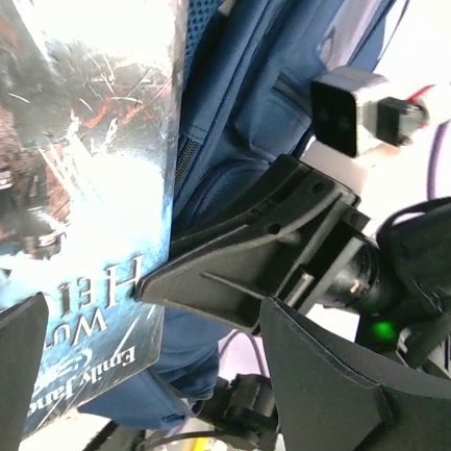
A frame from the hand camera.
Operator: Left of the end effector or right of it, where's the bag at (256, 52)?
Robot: right
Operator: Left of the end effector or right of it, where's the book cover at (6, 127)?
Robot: left
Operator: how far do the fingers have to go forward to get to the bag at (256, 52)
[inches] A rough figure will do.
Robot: 5
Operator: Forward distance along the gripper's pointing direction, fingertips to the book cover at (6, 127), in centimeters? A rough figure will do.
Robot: 4
